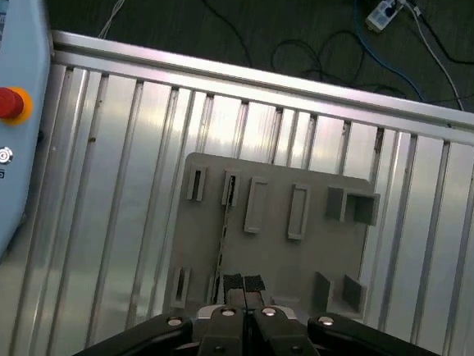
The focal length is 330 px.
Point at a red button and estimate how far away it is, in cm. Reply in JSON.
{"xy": [4, 103], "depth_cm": 29.6}
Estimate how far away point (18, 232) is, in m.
0.351
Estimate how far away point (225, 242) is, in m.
0.352
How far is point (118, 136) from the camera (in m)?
0.360
